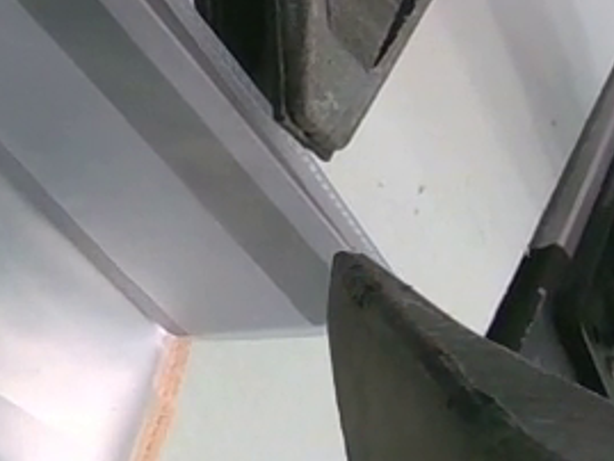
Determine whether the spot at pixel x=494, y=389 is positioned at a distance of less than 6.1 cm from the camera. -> No
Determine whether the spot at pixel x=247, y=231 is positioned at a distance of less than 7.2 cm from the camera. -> No
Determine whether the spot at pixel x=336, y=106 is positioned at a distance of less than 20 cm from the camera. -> Yes
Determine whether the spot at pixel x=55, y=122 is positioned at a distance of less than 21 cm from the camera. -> Yes
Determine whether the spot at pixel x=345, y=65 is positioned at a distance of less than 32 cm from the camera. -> Yes
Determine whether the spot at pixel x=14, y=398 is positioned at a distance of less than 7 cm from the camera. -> No
